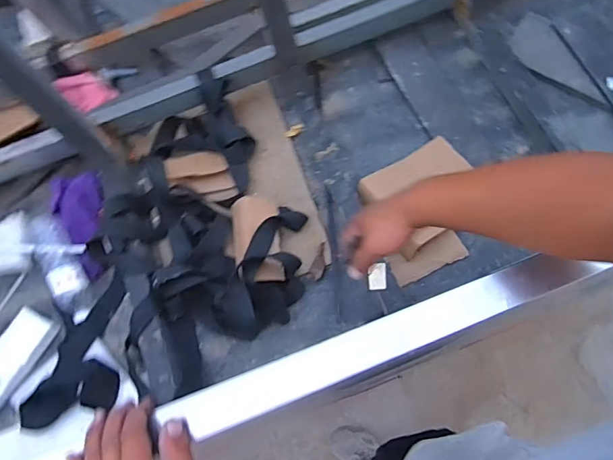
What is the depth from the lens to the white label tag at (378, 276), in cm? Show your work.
Opposite edges: (377, 262), (377, 290)
True span across the line of sight ≈ 5.1 cm
Span in the image = 290 − 262 = 28 px
Focal length ≈ 440 px
Depth = focal length × true span / span in the image = 440 × 5.1 / 28 = 80.1 cm
